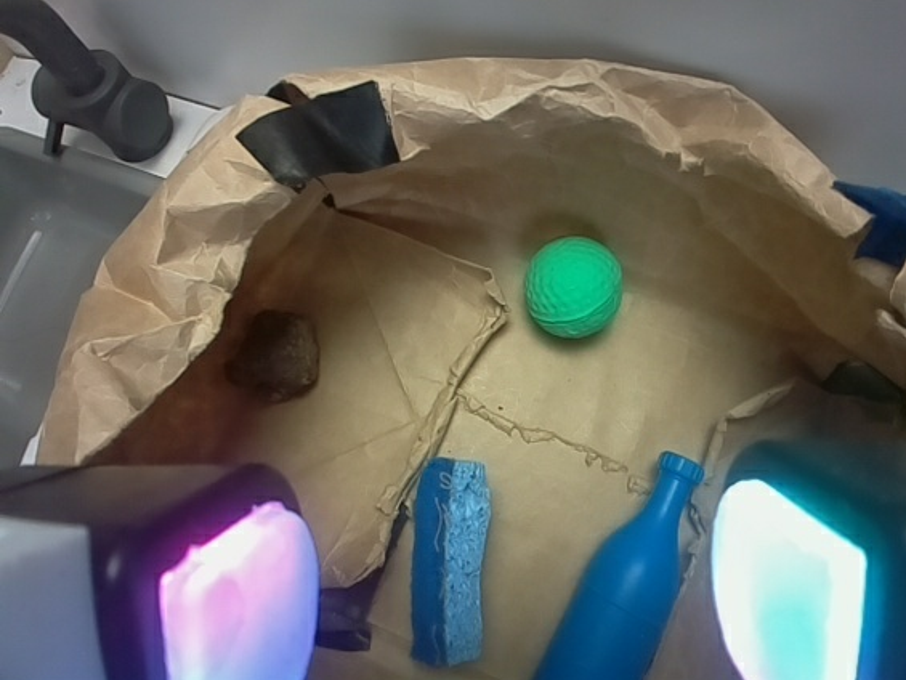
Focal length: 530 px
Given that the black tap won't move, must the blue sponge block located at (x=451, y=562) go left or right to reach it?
left

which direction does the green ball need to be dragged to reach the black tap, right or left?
left

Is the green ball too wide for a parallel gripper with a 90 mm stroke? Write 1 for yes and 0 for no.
0

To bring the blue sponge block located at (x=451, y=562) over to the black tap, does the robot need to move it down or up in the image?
up

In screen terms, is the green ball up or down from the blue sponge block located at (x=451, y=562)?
up

